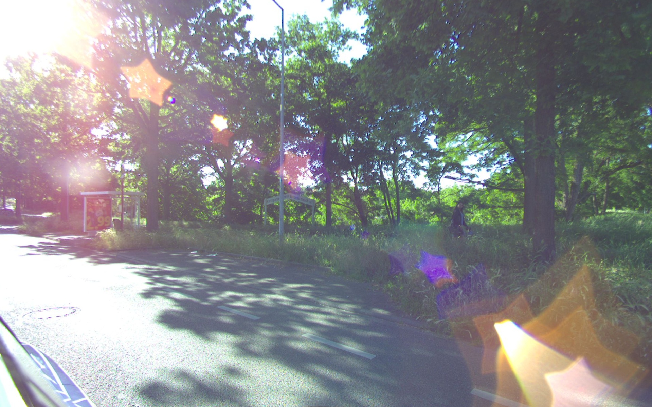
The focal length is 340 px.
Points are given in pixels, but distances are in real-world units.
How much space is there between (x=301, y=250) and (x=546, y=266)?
20.7 feet

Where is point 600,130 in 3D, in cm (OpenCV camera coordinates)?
(575, -143, 696)

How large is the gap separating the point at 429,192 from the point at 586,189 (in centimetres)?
1871

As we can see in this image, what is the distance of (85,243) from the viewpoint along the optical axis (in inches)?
606

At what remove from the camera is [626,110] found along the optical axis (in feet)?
20.0

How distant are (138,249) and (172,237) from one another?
4.14 ft

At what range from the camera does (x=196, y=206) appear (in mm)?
34138

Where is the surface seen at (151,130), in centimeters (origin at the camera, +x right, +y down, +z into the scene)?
(-733, -302, 1468)

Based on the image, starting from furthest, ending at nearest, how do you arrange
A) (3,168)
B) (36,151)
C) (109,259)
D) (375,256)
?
(3,168), (36,151), (109,259), (375,256)

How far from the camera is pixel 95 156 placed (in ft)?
78.2

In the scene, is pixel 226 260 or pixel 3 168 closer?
pixel 226 260

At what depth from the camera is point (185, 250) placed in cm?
1252

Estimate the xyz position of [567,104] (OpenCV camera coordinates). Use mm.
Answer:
(3517, -1360, 4824)

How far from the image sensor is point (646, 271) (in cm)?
514

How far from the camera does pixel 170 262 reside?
10.1 m

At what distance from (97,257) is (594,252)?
13.8 m

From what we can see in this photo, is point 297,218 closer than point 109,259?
No

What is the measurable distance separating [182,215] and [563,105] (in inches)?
1316

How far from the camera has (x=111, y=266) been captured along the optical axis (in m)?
9.45

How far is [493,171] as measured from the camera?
65.5 ft

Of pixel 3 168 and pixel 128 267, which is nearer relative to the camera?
pixel 128 267

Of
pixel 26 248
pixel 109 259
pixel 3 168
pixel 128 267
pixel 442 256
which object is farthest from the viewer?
pixel 3 168

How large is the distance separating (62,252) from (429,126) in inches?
555
